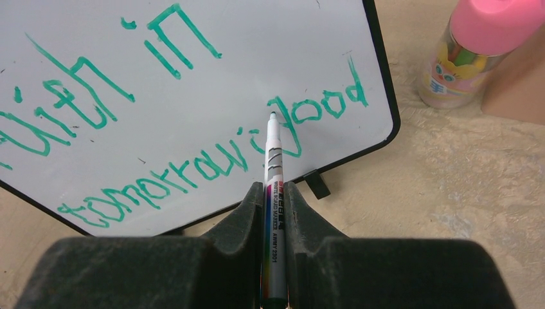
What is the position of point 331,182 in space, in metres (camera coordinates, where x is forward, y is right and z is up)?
(0.263, 0.050, -0.022)

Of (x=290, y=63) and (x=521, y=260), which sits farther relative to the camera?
(x=521, y=260)

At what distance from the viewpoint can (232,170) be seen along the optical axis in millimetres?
228

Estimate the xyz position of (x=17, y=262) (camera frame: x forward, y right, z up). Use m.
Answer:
(0.348, -0.328, -0.129)

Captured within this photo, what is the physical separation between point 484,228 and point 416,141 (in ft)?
0.289

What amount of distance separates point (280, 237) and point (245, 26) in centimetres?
11.8

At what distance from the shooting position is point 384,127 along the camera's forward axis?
8.53 inches

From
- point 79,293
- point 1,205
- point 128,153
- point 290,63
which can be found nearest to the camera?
point 79,293

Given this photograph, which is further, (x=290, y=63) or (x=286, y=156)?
(x=286, y=156)

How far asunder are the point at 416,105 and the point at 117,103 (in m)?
0.244

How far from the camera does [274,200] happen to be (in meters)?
0.121

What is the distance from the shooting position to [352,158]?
9.28 inches

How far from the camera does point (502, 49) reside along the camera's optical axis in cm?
15.4

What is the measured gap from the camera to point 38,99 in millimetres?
172

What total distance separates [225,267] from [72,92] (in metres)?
0.182

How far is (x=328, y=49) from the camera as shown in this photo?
17.2 centimetres

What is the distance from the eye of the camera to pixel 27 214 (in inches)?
14.07
